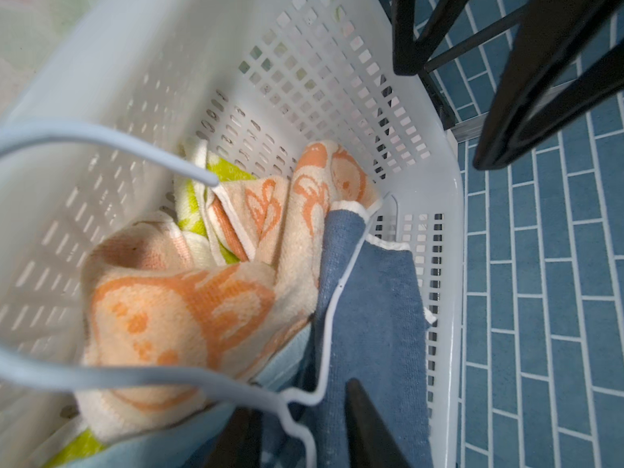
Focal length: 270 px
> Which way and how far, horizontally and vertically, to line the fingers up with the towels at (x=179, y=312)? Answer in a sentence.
Depth aside, aligning with the towels at (x=179, y=312) needs a move of 0.040 m left and 0.026 m up.
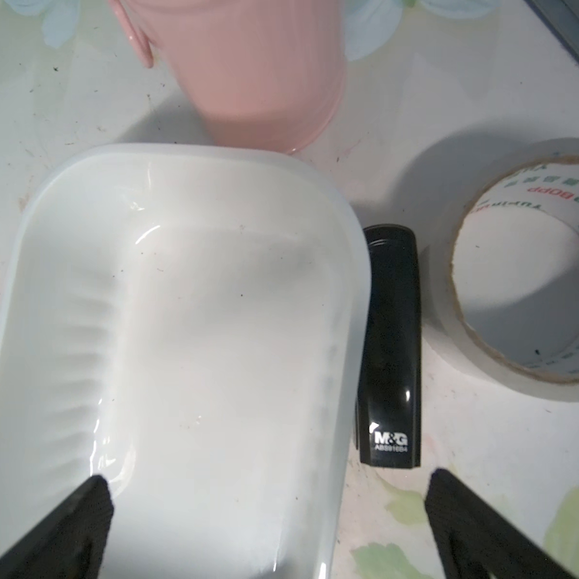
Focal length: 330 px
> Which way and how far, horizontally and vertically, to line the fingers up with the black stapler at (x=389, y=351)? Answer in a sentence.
Depth aside, aligning with the black stapler at (x=389, y=351) needs a move of 0.052 m right and 0.010 m up.
